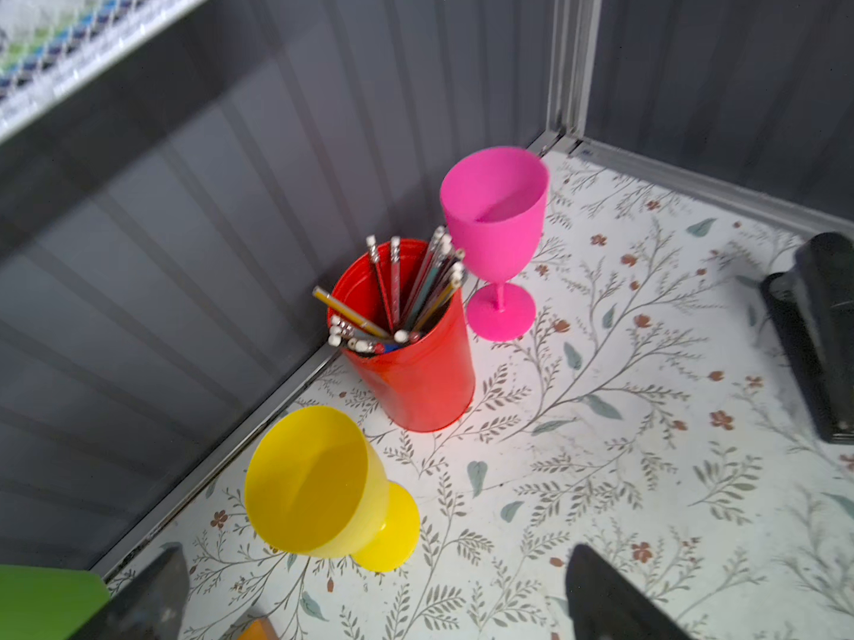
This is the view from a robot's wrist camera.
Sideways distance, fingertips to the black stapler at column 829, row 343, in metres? Right: 0.353 m
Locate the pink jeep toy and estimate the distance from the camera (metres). Pink jeep toy not found
